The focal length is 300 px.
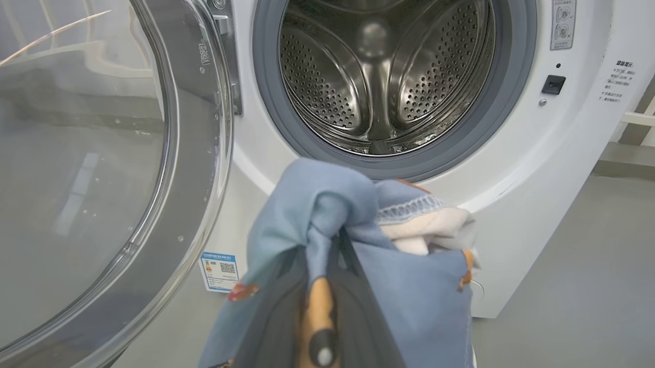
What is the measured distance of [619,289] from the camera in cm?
65.7

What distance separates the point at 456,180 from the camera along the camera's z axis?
415mm

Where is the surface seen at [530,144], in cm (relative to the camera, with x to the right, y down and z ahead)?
(25.8, -5.0, 37.6)

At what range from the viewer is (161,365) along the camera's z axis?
46.8 centimetres

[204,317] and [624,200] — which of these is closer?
[204,317]

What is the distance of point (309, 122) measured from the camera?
16.79 inches

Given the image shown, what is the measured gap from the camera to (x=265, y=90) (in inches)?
14.21

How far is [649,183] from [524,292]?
99.1 centimetres

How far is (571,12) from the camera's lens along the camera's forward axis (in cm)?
29.4

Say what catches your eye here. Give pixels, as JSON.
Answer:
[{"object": "clothes", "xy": [303, 208]}]

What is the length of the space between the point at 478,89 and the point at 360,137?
172 mm

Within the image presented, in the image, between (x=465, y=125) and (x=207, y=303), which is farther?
(x=207, y=303)

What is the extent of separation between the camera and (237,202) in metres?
0.438

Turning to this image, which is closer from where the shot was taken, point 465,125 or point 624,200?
point 465,125

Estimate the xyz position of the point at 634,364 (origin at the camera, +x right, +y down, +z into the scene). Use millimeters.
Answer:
(556, 328, 511)

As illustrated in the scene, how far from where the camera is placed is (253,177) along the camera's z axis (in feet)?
1.367

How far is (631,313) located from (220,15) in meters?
0.930

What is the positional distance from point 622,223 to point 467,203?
83.8cm
